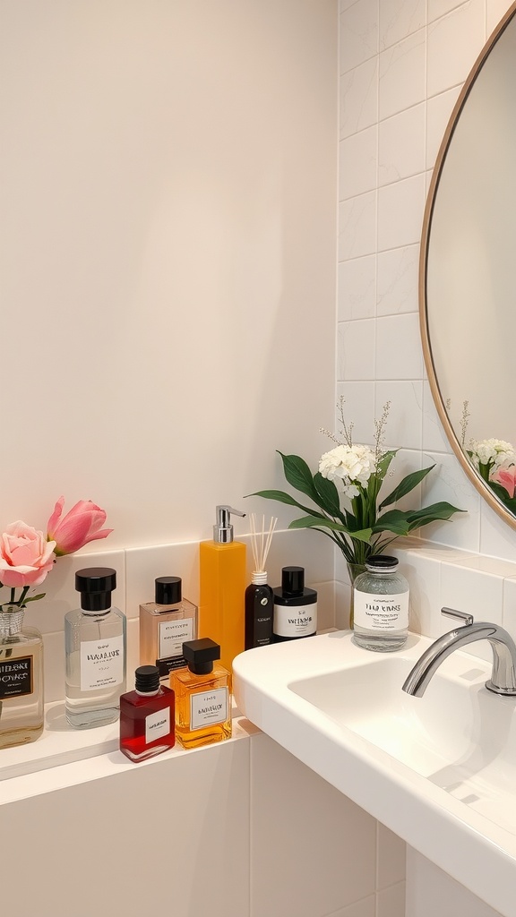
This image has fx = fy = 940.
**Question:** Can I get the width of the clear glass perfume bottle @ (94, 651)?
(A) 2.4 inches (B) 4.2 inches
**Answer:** (A)

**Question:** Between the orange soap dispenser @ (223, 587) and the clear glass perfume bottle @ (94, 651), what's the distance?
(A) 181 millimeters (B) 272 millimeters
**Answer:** (A)

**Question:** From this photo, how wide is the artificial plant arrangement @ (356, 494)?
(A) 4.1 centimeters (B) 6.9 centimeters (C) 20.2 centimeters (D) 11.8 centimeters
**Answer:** (C)

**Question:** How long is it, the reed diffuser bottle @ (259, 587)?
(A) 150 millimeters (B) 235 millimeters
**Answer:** (A)

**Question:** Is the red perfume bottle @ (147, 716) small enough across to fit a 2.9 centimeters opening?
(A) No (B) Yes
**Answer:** (A)

